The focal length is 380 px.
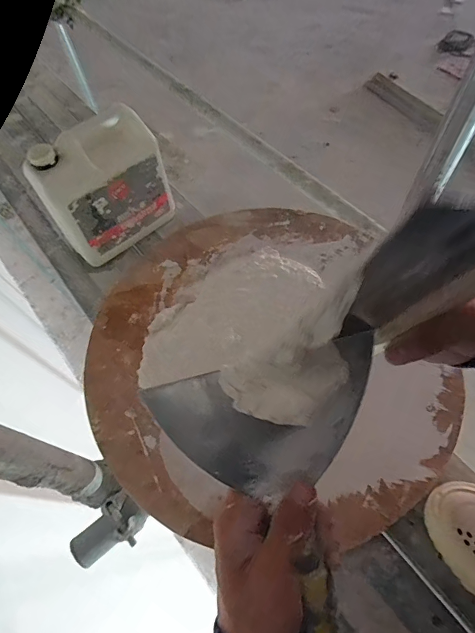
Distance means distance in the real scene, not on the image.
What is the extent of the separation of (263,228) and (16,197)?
1.893 feet

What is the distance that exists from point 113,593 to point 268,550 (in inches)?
29.73

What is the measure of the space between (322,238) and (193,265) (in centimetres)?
24.6

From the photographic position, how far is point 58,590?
2.380ft

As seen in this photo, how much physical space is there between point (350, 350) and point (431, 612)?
17.01 inches

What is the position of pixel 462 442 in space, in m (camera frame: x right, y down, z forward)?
(0.318, 0.178, 0.540)

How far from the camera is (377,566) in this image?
1.598 feet

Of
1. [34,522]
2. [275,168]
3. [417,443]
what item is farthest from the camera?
[275,168]

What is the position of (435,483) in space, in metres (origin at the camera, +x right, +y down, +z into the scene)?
(0.264, 0.223, 0.510)

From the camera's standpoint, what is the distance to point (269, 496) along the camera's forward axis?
239mm

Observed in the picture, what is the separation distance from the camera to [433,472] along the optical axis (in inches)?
20.33

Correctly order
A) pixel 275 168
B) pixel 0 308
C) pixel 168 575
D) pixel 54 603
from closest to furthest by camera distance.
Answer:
pixel 54 603 < pixel 168 575 < pixel 275 168 < pixel 0 308

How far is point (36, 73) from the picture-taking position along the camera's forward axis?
108.7 centimetres

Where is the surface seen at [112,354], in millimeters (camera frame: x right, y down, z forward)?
(-206, 62, 629)

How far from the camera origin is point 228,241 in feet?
2.40

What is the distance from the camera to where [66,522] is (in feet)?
2.71

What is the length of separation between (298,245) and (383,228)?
30.0cm

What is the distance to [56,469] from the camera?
0.45 m

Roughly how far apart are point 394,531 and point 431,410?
0.17 meters

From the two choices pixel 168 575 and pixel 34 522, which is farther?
pixel 168 575

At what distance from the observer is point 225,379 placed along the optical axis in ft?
0.73

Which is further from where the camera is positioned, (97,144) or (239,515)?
(97,144)

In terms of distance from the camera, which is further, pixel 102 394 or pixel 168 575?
pixel 168 575
